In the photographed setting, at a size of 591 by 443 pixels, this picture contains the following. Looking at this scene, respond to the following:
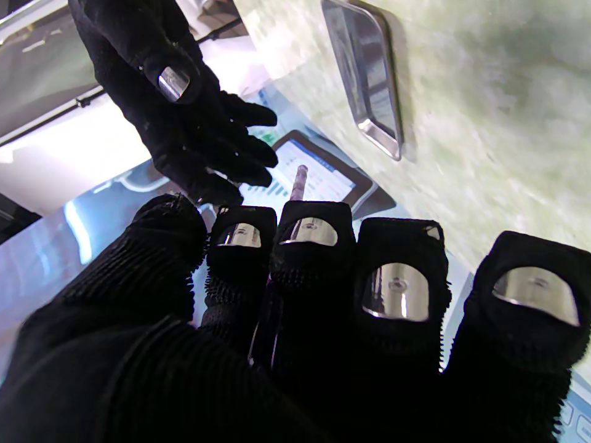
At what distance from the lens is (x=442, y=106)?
0.327m

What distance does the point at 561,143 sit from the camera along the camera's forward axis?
0.765 ft

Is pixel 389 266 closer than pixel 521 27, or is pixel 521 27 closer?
pixel 389 266

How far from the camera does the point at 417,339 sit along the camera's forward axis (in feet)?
0.225

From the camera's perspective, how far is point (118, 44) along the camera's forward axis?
0.178 metres

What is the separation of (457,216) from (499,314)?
403 millimetres

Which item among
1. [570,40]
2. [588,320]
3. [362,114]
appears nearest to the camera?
[588,320]

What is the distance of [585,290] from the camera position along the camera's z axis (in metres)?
0.063

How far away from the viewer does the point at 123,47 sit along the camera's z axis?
176mm

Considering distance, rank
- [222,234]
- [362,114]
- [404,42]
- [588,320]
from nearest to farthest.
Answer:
1. [588,320]
2. [222,234]
3. [404,42]
4. [362,114]

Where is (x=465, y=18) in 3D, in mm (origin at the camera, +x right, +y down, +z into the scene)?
(128, -153, 246)

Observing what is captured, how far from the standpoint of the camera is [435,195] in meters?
0.446

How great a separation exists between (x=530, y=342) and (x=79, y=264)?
1.230m

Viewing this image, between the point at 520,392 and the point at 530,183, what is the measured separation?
0.911 feet

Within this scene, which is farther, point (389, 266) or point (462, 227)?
point (462, 227)

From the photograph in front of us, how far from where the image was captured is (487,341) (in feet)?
0.210

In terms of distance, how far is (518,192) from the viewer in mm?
301

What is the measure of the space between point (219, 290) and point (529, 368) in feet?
0.277

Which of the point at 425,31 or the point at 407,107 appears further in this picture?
the point at 407,107

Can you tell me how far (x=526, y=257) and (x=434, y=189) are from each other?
401 mm

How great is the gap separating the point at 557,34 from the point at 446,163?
0.631 ft

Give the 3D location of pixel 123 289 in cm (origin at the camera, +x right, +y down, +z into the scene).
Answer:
(-3.5, 1.4, 7.0)

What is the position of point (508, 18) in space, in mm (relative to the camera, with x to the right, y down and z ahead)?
(142, -135, 216)
